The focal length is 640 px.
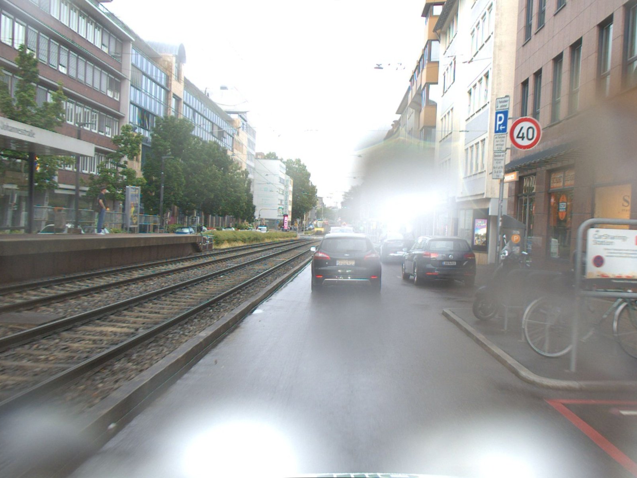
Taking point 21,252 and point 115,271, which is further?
point 115,271

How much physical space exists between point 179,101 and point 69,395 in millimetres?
74434

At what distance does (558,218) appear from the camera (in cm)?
2093

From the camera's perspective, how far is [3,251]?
596 inches

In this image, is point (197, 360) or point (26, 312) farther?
point (26, 312)

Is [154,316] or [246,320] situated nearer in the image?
[246,320]

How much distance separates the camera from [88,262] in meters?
22.0

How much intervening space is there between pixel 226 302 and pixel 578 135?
10.5m

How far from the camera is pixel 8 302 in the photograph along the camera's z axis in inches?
520

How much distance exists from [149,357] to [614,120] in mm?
12353

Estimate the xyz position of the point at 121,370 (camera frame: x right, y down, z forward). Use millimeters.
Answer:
(-2233, 1423, 7358)

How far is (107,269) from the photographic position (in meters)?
22.0

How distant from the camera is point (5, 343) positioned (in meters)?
8.22

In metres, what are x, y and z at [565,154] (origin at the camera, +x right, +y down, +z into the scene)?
(6.65, -2.17, 17.13)

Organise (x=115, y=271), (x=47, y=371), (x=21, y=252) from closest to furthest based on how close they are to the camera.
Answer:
(x=47, y=371), (x=21, y=252), (x=115, y=271)

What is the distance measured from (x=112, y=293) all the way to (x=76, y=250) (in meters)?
5.09

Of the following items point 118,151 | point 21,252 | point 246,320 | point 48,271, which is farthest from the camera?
point 118,151

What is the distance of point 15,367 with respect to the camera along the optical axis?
754 cm

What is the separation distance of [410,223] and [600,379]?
187ft

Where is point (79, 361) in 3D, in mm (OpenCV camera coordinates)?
(-2951, 1442, 8023)

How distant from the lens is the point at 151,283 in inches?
690

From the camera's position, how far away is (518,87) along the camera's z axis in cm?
2403

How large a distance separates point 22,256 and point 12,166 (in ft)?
59.4
